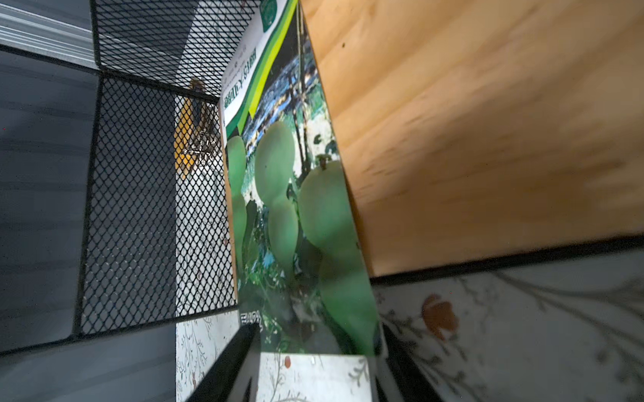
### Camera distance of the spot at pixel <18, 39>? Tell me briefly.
39.2cm from the camera.

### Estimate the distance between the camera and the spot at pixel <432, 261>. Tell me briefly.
7.0cm from the camera.

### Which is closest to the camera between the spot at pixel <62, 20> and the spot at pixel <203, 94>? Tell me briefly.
The spot at pixel <203, 94> sits closer.

